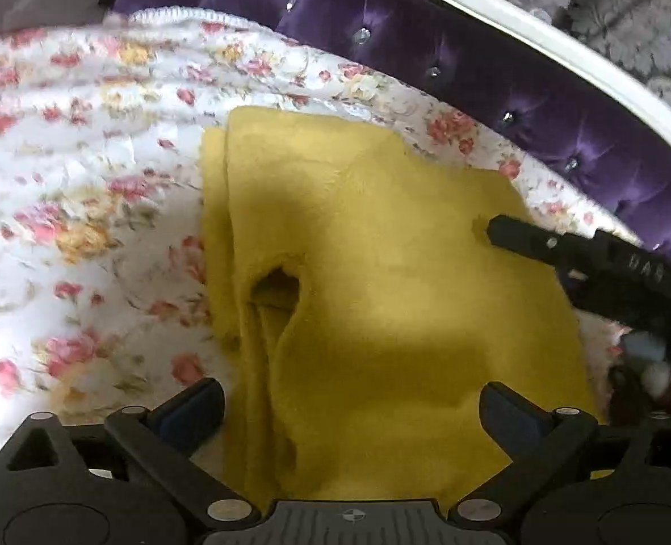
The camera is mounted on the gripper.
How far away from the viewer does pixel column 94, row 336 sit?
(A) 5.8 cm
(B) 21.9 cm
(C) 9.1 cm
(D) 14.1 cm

(D)

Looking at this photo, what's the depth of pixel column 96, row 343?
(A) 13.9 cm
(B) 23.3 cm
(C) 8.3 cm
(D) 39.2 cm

(A)

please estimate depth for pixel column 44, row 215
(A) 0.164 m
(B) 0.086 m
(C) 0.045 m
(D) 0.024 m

(A)

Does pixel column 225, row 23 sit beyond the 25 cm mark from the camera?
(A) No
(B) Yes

(B)

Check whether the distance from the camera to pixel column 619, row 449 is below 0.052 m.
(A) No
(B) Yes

(A)

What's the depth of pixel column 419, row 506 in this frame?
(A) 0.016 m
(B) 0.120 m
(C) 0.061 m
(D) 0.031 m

(C)

